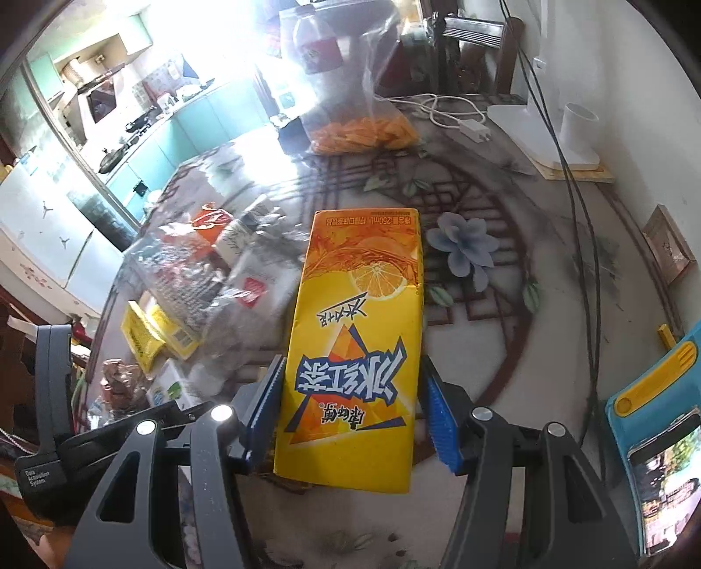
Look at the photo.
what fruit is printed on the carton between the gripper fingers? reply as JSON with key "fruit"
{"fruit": "orange"}
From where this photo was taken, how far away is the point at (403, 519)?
Maybe 14.0 cm.
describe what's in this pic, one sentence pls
A gripper with black and blue fingers is at a yellow and orange drink carton on a table, with plastic wrappers to the left, a clear bag of orange pieces behind and a kitchen in the background.
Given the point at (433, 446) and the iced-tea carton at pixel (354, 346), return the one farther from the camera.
The point at (433, 446), it's more distant.
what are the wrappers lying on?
a table with a floral pattern
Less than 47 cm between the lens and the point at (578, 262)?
Yes
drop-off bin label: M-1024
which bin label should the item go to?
M-1024
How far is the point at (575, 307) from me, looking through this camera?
That's 18.1 cm.
